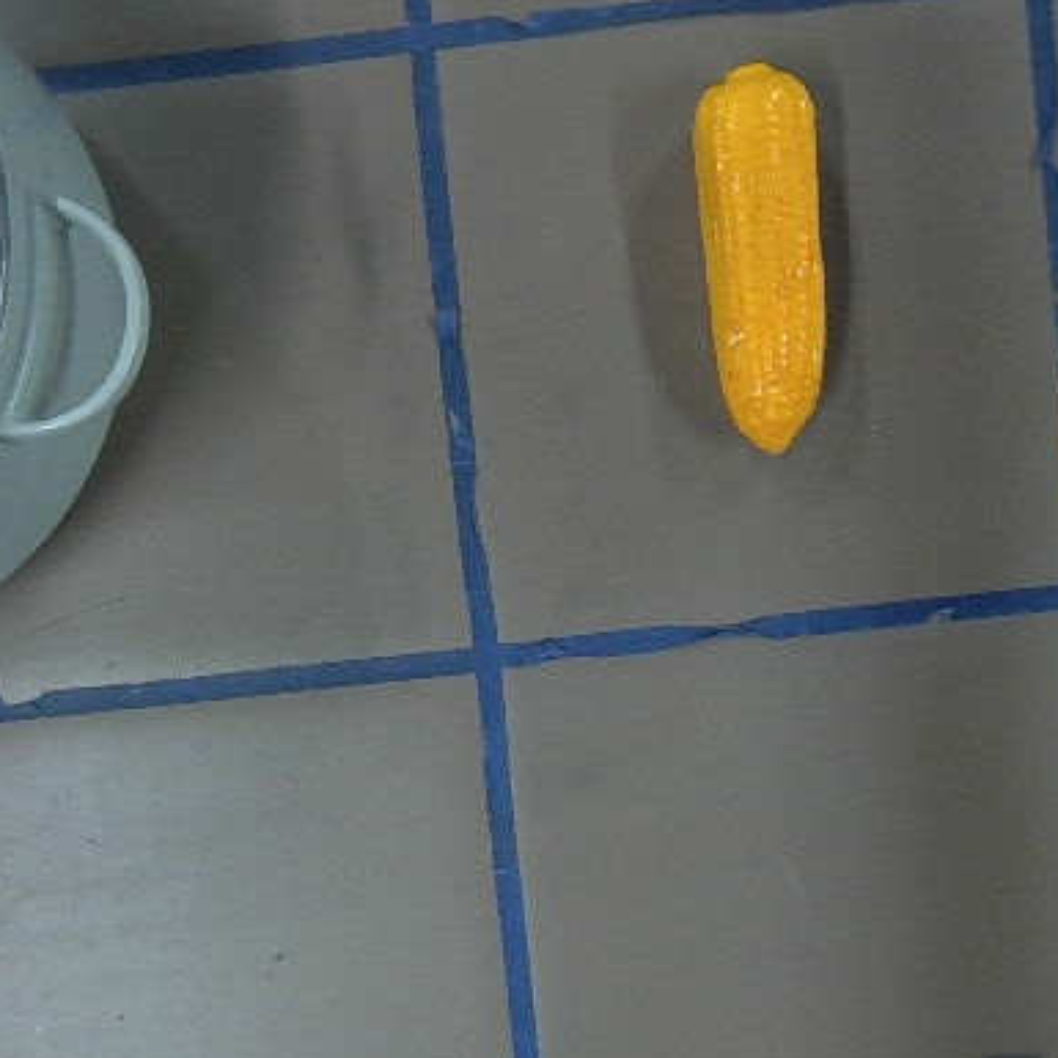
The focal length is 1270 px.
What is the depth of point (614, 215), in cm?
48.9
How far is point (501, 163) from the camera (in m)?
0.49
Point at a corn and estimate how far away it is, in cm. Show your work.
Position in the image: (765, 254)
Endpoints: (753, 64), (770, 451)
Span in pixels = sqrt((770 - 753)**2 + (451 - 64)**2) = 387 px
Physical span ~ 13.8 cm
Distance from the camera = focal length * physical span / span in pixels = 1270 * 13.8 / 387 = 45.3 cm
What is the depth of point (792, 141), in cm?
45.4
